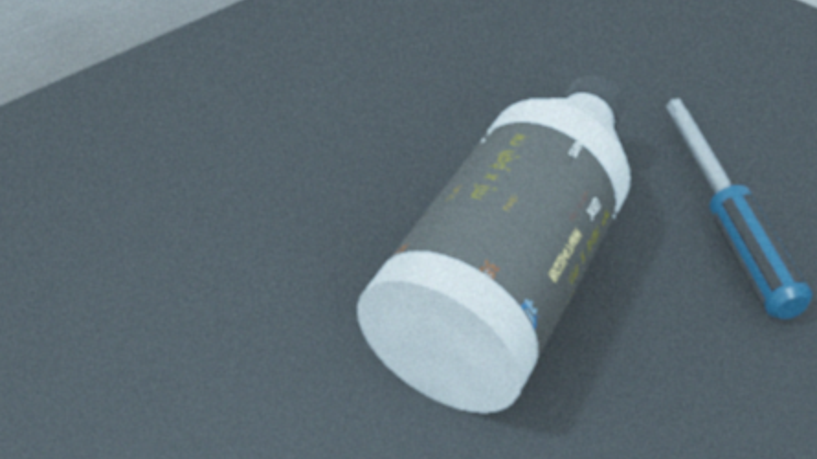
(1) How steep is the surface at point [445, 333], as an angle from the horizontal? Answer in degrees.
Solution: 90
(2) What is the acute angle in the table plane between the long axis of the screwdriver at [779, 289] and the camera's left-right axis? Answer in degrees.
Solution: 83
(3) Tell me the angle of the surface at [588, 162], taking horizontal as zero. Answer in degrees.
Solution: 40
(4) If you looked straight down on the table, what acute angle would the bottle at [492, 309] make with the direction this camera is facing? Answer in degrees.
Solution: 34
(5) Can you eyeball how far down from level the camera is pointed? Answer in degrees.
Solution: 46
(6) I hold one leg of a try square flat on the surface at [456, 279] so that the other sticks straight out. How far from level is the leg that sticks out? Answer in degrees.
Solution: 81
